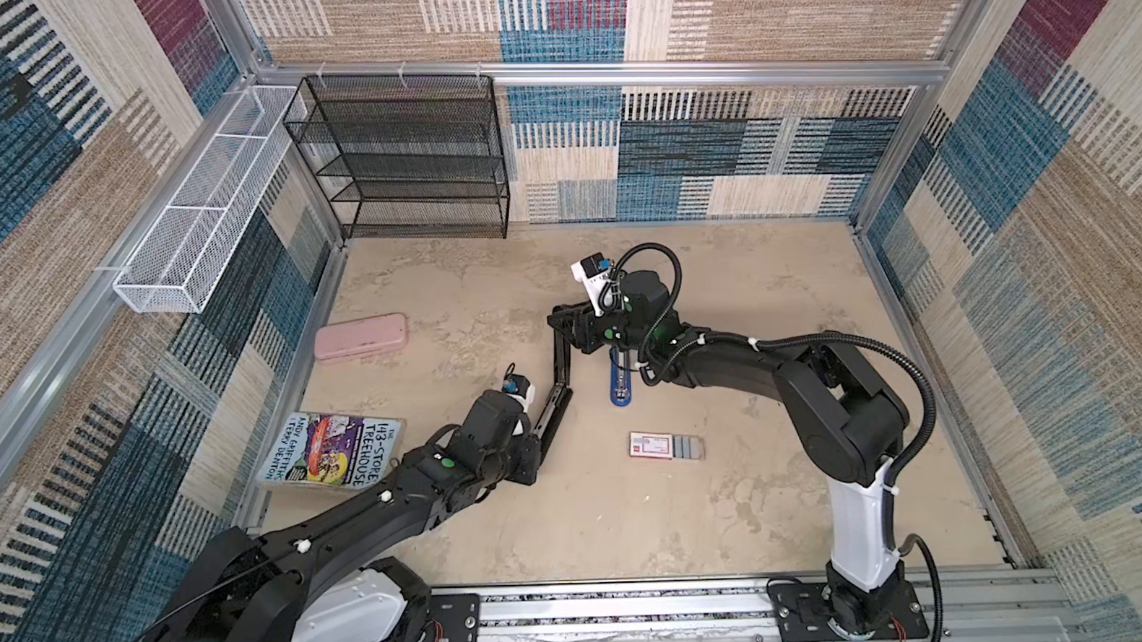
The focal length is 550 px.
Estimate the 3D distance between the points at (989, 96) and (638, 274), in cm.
66.2
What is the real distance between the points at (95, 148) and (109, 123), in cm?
4.3
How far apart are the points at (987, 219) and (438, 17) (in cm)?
96.8
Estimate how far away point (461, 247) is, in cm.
120.6
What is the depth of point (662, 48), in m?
0.967
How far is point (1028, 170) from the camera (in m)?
0.815
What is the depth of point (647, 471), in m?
0.891
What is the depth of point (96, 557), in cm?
63.7
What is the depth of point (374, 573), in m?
0.641
